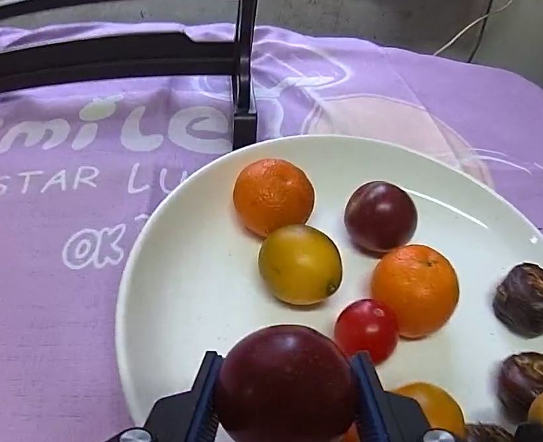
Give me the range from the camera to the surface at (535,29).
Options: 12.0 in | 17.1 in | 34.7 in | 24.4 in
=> 34.7 in
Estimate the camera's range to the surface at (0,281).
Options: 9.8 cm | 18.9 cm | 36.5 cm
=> 18.9 cm
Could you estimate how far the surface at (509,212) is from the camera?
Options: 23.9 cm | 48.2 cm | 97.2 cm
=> 23.9 cm
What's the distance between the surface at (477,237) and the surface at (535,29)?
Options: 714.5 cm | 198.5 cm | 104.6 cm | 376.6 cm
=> 104.6 cm
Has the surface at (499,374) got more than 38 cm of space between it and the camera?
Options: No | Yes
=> No
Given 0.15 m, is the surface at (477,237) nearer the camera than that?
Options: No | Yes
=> No
